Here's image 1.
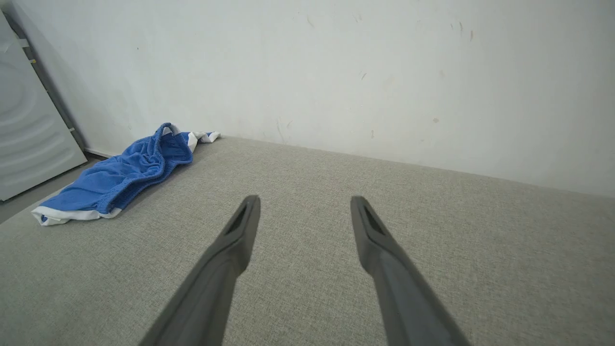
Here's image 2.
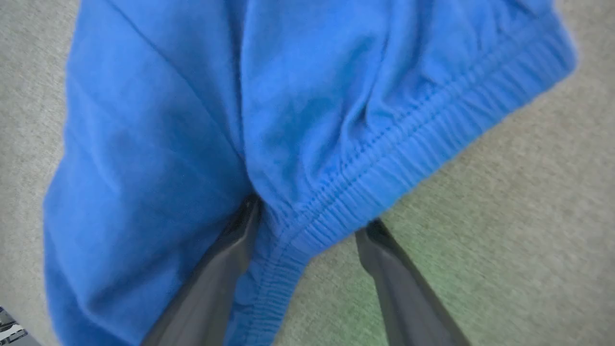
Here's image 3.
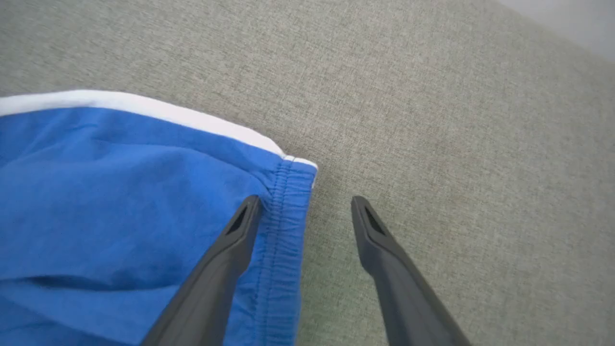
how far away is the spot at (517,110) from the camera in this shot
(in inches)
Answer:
About 7.0 in from the camera.
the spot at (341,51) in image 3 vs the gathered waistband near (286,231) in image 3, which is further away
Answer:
The spot at (341,51) in image 3 lies farther out.
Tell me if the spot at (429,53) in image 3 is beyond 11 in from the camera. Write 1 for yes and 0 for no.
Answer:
0
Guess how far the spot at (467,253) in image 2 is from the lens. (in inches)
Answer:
It's about 3.6 in away.
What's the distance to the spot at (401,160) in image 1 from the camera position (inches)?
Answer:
I'd say 21.5 in.
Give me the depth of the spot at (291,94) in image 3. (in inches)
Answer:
Its depth is about 6.1 in.
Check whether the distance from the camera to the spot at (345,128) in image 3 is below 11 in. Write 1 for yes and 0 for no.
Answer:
1
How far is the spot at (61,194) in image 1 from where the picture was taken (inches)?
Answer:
The depth is 13.5 in.
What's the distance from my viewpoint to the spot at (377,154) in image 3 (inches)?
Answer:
Looks like 6.0 in.
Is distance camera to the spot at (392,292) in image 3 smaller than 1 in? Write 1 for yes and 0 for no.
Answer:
0
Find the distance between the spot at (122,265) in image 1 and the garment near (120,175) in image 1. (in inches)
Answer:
Straight line: 6.5 in.
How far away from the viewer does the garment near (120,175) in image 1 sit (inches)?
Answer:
Roughly 14.2 in from the viewpoint.
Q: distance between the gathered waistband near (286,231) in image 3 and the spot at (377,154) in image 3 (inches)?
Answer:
My estimate is 3.1 in.
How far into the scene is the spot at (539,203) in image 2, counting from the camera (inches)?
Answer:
About 3.6 in from the camera.
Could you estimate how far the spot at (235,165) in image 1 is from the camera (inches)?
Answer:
16.6 in from the camera.
